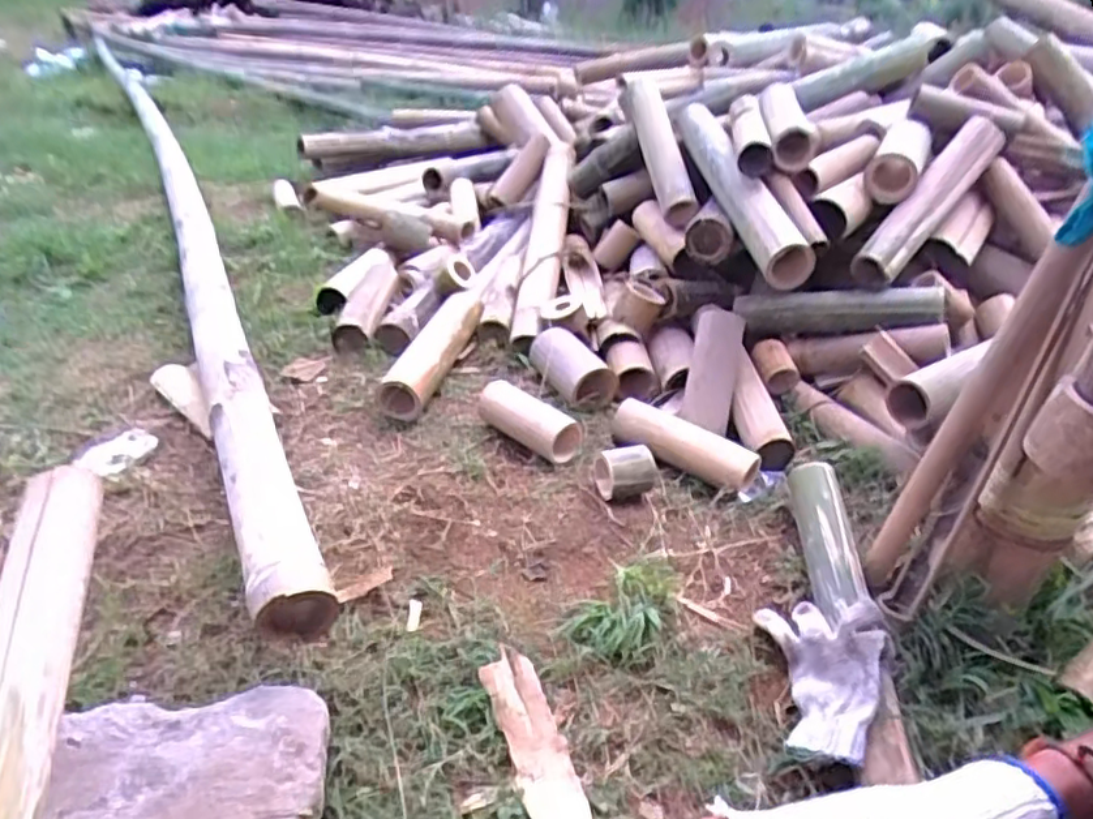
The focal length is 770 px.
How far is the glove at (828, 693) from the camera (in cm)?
76.3
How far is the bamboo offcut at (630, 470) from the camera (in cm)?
95.8
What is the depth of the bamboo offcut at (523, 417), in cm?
102.9
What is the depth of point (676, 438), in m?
0.971
